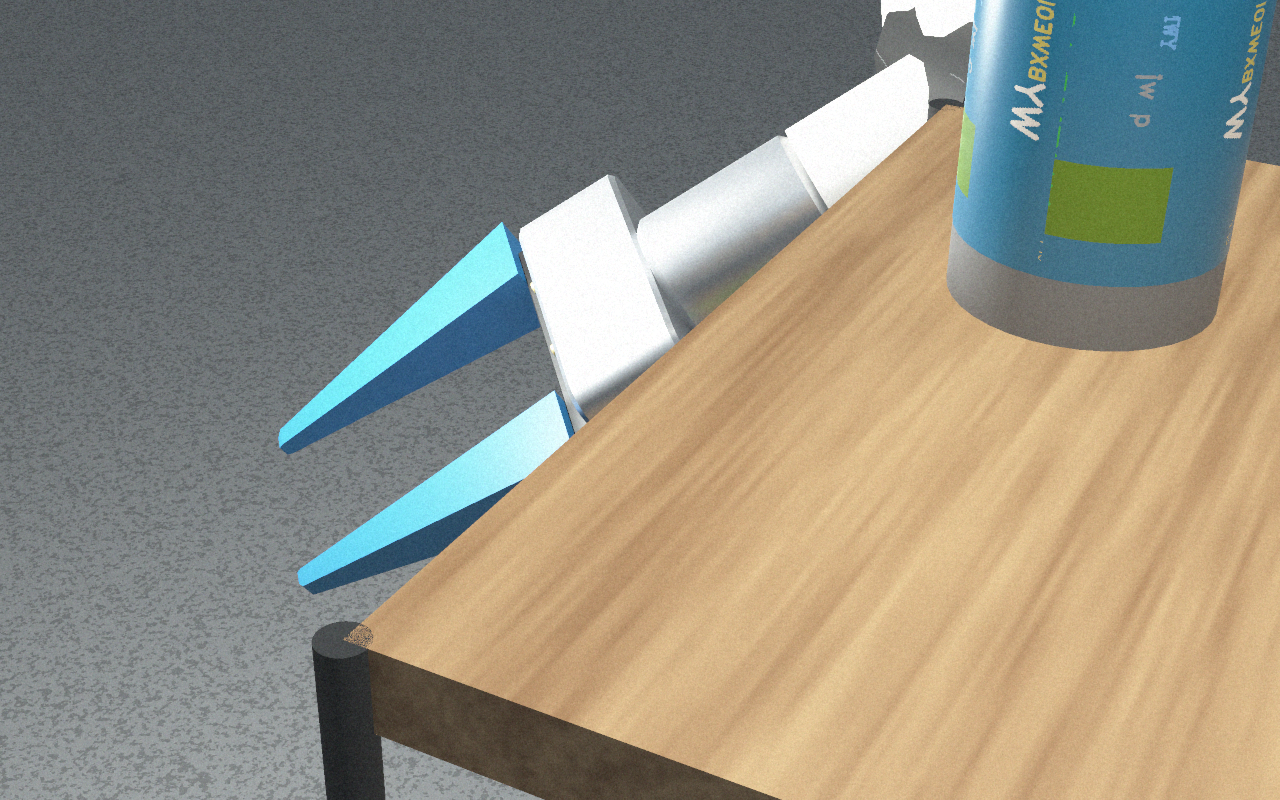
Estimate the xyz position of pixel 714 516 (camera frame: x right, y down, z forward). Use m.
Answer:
(0.013, 0.021, 0.319)

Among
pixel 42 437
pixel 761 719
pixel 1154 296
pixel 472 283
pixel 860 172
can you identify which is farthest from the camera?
pixel 42 437

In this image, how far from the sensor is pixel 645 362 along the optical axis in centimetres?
58.0

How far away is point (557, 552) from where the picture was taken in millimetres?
308

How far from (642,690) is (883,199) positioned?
0.663 ft

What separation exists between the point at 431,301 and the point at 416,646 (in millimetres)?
392

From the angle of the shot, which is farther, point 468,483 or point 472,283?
point 472,283

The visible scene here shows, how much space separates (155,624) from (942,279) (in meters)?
0.772

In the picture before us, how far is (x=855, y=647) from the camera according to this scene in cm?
28.6

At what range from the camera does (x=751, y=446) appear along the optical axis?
340mm

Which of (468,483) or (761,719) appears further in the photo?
(468,483)

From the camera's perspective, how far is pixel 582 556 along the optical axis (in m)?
0.307

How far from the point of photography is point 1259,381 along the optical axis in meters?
0.365

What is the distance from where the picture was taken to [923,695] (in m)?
0.276

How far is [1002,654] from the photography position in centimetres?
28.5

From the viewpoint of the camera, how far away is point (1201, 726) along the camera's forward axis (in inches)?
10.64

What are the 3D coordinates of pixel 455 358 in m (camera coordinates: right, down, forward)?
(-0.069, -0.015, 0.666)

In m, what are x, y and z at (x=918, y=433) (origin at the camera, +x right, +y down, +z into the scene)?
(0.054, 0.006, 0.345)

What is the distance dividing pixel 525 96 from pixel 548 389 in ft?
2.061

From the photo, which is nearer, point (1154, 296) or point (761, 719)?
point (761, 719)

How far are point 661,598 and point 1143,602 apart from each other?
0.263 ft

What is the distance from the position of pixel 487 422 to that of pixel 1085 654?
101.4cm

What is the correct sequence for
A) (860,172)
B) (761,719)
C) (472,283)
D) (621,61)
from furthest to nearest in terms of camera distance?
(621,61) > (472,283) > (860,172) > (761,719)
